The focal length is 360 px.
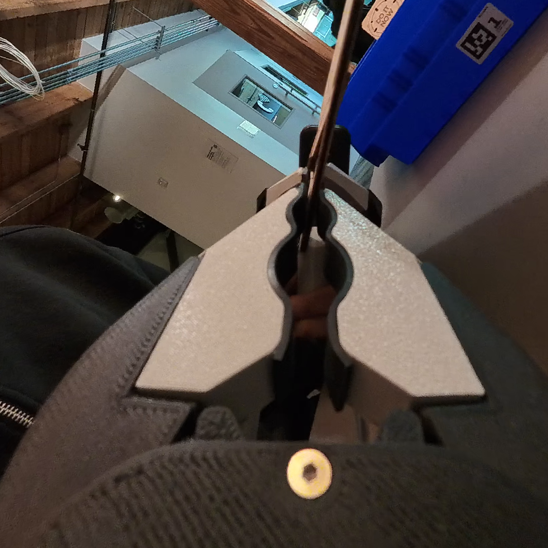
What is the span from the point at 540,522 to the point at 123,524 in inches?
2.04

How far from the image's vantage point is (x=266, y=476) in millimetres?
55

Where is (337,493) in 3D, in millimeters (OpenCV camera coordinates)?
(9, 28, 52)

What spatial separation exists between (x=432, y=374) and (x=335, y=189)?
0.141m

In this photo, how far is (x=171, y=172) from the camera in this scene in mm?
4850

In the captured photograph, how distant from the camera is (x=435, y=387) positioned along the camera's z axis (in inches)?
2.59

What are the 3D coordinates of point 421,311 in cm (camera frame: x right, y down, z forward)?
(3.3, 0.8, 7.9)

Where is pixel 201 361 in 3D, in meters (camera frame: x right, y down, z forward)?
(-0.013, 0.016, 0.074)

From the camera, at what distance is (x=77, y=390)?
72mm

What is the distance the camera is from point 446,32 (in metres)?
0.276

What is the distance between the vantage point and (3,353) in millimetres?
286

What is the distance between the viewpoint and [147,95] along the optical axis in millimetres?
4220

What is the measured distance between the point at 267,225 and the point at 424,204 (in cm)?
21.8

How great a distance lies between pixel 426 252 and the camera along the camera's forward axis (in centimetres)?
23.8

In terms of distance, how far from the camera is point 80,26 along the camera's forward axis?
3802 mm
